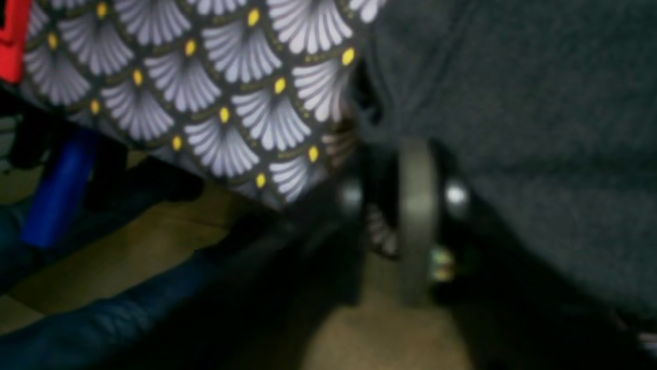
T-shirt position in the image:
(608, 103)
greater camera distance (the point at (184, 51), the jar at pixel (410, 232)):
not in frame
